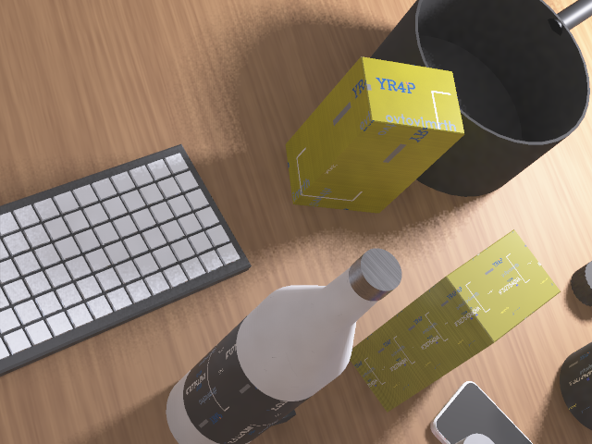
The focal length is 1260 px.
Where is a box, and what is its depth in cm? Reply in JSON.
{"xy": [373, 136], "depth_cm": 107.7}
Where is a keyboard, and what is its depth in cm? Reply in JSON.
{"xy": [107, 253], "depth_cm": 105.4}
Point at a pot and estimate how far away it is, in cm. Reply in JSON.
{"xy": [498, 82], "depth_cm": 136.4}
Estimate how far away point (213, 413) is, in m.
0.962
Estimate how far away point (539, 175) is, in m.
1.335
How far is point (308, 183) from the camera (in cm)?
115.2
